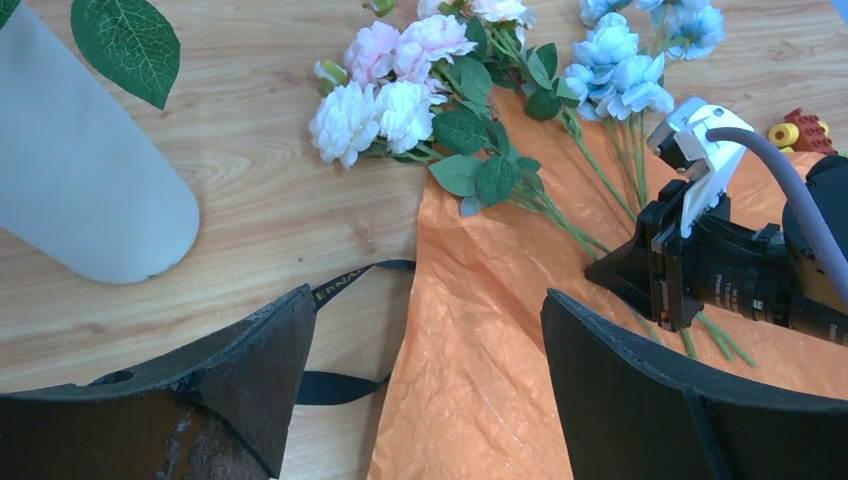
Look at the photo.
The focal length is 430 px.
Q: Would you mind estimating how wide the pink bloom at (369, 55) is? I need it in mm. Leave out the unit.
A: 41
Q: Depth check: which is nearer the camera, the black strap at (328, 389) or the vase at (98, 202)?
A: vase
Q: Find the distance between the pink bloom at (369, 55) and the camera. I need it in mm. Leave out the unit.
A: 379
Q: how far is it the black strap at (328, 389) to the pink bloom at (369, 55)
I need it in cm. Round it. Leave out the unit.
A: 28
